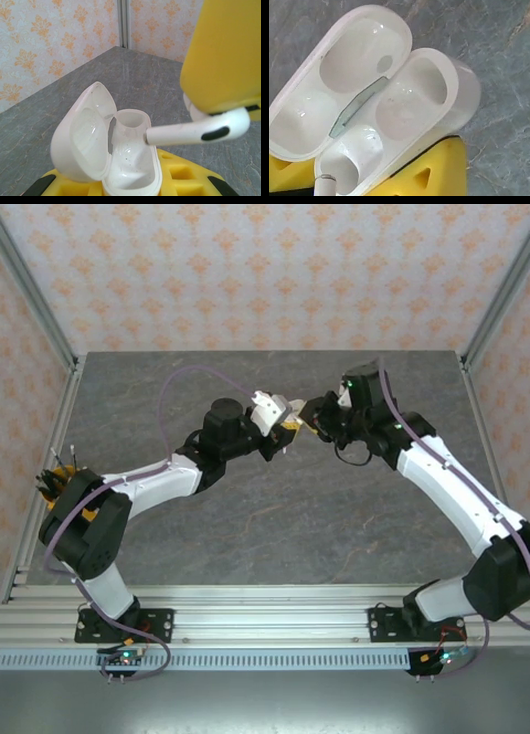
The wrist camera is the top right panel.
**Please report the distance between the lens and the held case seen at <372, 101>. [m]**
Depth: 0.122 m.

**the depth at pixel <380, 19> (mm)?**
107 mm.

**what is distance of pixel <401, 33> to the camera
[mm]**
Roughly 110 mm.

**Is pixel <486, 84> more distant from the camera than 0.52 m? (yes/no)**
No

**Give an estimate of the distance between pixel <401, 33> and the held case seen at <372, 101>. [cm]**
Best guess: 2.4 cm.

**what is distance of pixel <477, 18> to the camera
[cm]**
Looks like 35.0 cm.

